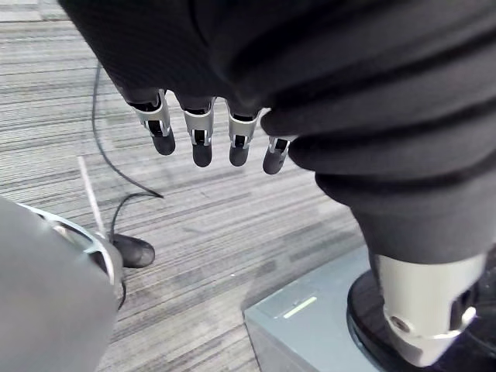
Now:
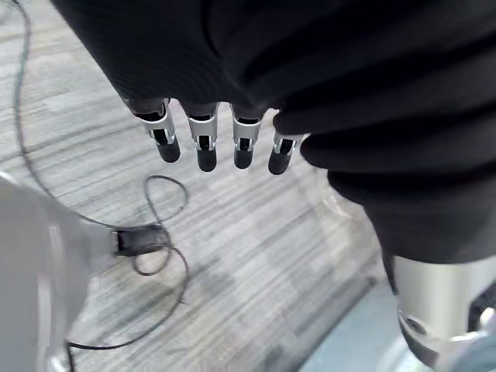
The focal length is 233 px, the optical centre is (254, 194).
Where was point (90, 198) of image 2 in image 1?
hidden
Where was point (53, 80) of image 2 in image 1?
out of view
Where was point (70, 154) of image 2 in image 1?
hidden
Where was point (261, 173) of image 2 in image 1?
hidden
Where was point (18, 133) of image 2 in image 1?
out of view
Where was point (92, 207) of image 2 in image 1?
hidden
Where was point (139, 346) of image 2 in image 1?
[142, 202]
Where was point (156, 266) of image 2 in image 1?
hidden
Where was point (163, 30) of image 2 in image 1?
on the gripper
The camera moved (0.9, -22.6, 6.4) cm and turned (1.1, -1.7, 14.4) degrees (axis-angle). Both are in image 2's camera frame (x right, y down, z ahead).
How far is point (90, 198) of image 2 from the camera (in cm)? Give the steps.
Match in image 1: hidden, so can't triangulate
Depth by eye ≈ 51.6 cm
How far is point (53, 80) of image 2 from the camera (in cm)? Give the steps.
Match in image 1: out of view, so can't triangulate
Depth by eye ≈ 54.6 cm
